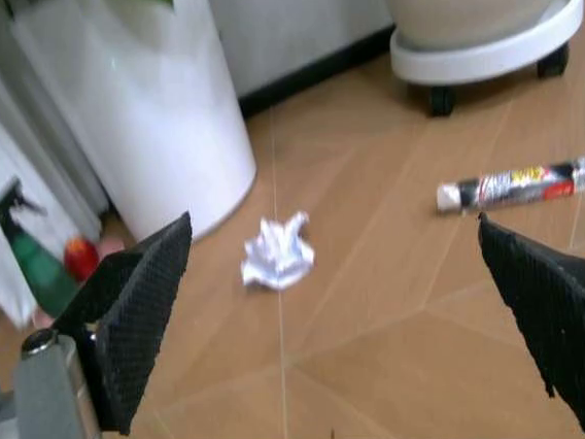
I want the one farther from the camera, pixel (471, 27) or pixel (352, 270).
pixel (471, 27)
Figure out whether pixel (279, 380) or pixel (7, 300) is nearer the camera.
pixel (279, 380)
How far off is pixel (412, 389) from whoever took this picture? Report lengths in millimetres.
378
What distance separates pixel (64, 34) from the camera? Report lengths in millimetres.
567
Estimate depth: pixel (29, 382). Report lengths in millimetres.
62
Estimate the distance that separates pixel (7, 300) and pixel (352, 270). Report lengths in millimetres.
757
